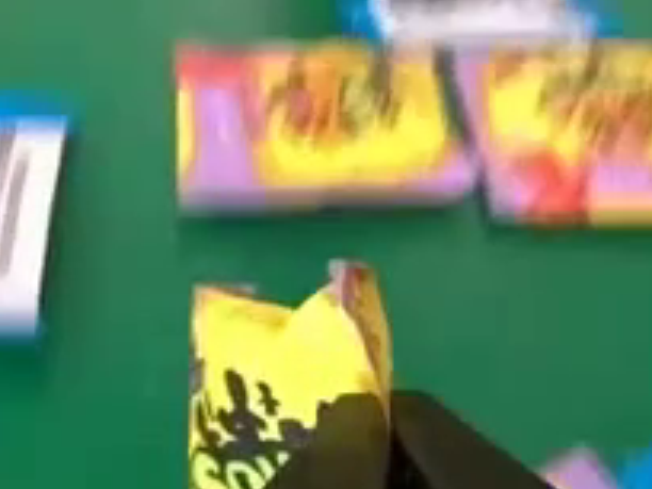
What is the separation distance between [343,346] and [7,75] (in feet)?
0.79

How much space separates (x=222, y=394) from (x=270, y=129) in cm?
18.2

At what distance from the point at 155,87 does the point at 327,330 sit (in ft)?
0.73

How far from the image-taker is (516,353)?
0.26m

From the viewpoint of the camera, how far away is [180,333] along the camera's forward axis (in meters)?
0.26

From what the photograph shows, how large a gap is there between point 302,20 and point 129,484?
0.610 ft

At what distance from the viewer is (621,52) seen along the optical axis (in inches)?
13.60

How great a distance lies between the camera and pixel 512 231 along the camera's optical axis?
29.4cm

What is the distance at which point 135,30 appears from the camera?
345mm

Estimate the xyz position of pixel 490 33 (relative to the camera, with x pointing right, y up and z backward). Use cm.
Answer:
(5.5, 7.1, -35.1)

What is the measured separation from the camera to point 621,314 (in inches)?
10.86

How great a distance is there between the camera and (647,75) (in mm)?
337

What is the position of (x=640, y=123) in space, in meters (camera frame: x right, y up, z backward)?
(0.096, 0.037, -0.321)

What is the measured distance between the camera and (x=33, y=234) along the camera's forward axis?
26.7 cm

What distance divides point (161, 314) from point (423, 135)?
0.314 ft

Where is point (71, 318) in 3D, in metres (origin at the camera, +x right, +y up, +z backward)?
(-0.064, -0.019, -0.260)

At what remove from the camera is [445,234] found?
0.953ft
